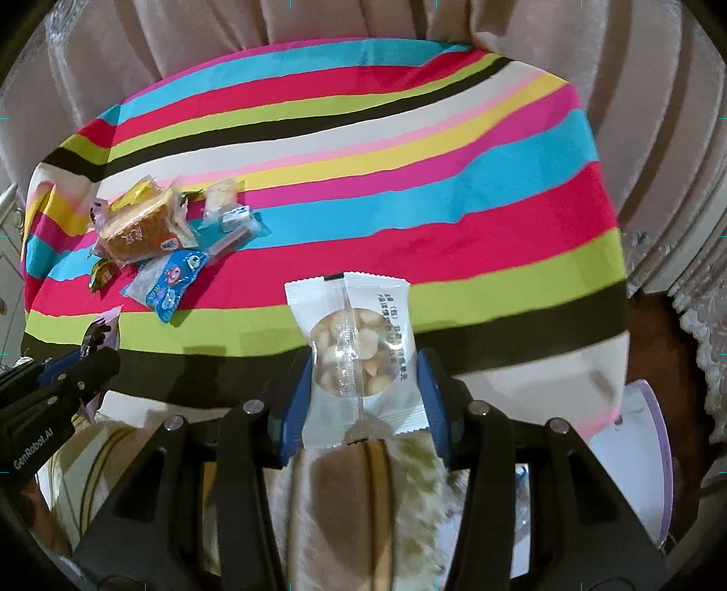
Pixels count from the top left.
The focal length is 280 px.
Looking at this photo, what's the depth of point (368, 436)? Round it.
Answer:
approx. 11 cm
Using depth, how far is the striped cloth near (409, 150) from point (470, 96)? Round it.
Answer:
approx. 14 cm
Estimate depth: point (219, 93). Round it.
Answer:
approx. 38 cm
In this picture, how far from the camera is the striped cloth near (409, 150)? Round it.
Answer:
approx. 32 cm
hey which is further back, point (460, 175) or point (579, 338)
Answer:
point (460, 175)
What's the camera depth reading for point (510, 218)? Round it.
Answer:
approx. 24 cm
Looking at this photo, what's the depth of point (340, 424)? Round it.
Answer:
approx. 10 cm
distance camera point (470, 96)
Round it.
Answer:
approx. 31 cm
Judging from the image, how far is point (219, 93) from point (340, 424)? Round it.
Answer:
approx. 57 cm
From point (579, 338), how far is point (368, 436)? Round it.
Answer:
approx. 19 cm
